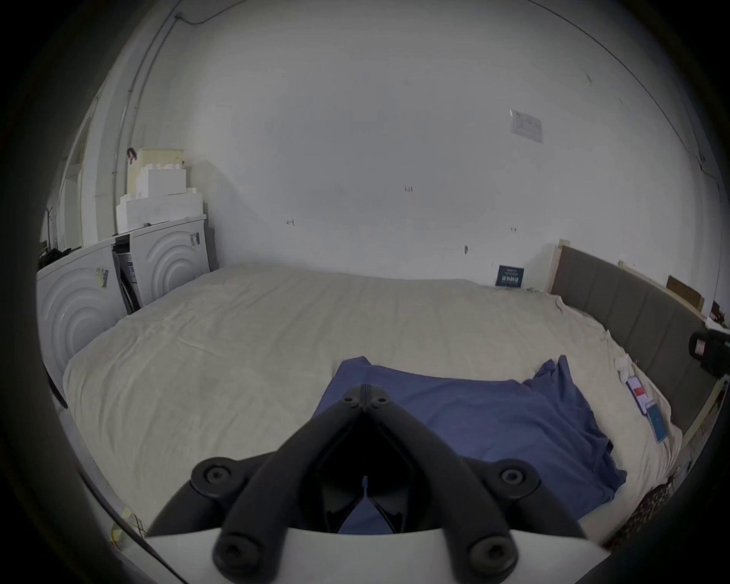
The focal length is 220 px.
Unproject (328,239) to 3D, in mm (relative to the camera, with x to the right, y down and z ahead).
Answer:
(-204, -290, 1145)

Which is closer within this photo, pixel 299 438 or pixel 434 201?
pixel 299 438

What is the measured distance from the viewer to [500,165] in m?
0.861

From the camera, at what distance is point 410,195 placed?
1.004 m

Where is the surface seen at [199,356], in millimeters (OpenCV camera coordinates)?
(-430, 165, 433)

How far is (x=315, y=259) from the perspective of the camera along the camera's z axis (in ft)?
3.922

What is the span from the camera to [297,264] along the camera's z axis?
1.221 meters

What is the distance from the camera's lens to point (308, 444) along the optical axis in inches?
2.38

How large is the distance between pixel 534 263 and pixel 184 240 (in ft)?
6.733

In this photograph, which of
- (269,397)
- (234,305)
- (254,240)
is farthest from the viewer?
(254,240)

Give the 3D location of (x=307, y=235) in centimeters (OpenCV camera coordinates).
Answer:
(-32.8, -32.1, 115.2)

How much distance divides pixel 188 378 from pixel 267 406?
224mm

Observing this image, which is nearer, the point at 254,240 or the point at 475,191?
the point at 475,191

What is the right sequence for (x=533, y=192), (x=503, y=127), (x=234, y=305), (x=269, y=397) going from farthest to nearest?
(x=533, y=192) → (x=503, y=127) → (x=234, y=305) → (x=269, y=397)

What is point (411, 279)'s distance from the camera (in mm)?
1076

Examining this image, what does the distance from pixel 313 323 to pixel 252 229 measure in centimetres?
91.0

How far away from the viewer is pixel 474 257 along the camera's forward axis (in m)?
1.068

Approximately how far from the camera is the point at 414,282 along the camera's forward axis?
3.399ft

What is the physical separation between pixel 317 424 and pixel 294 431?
317 millimetres

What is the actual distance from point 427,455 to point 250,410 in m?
0.402

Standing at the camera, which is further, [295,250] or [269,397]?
[295,250]

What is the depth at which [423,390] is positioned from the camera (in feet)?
1.338

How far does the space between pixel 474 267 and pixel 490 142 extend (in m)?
0.701
